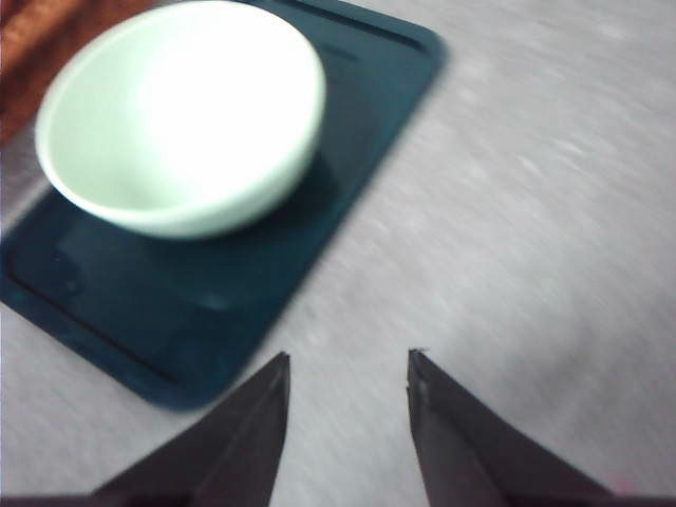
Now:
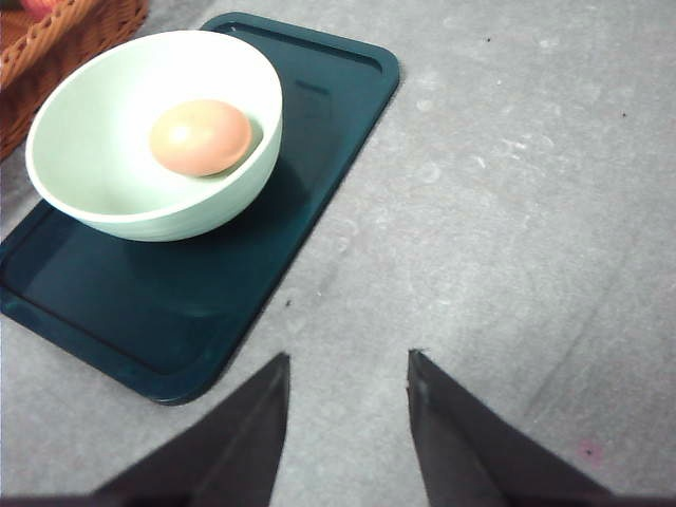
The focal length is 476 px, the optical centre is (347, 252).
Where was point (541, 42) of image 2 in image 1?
[602, 29]
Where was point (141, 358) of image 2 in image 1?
[151, 362]
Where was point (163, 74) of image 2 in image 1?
[184, 51]
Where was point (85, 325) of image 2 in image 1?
[94, 322]
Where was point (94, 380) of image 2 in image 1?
[102, 384]
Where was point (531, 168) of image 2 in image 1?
[584, 174]
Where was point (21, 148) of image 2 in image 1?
[31, 122]
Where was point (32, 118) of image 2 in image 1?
[43, 91]
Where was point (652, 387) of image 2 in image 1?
out of view
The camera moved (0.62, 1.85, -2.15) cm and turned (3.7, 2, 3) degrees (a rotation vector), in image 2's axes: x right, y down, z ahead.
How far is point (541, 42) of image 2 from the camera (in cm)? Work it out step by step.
Match in image 1: (602, 29)
Lens distortion: small
Corrected for the turn = (602, 29) rotated by (-3.7, -2, -3) degrees = (564, 57)
Disparity in x = 564 - 541 = 23 px
Pixels from centre = 564 - 347 = 217 px
Depth = (focal length * move right - pixels from centre * move ahead) / disparity = (476 * 0.62 - 217 * (-2.15)) / 23 = (295.12 - (-466.55)) / 23 = 761.67 / 23 = 33.1 cm
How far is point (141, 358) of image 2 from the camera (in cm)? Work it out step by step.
Match in image 1: (151, 362)
Lens distortion: small
Corrected for the turn = (151, 362) rotated by (-3.7, -2, -3) degrees = (135, 408)
Disparity in y = 408 - 358 = 50 px
Pixels from centre = 408 - 252 = 156 px
Depth = (focal length * move down - pixels from centre * move ahead) / disparity = (476 * 1.85 - 156 * (-2.15)) / 50 = (880.6 - (-335.4)) / 50 = 1216 / 50 = 24.3 cm
